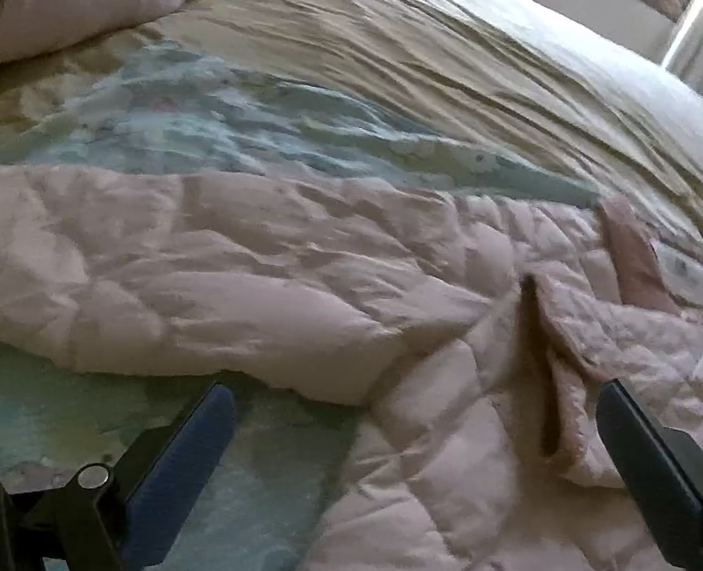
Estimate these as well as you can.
Compute the depth of pixel 331,276 in camera coordinates.
around 0.266 m
How far away from the viewer does pixel 600,354 sit?
around 0.253 m
What depth would a depth sensor at the camera report for pixel 621,561?
around 0.186 m
Would pixel 683,509 be farther from the viewpoint than pixel 453,339? Reply YES or NO.
NO
how far away is pixel 561,111 from the camera in this shot
around 0.601 m
What's the spatial distance between pixel 423,230 and pixel 331,276?
around 0.083 m
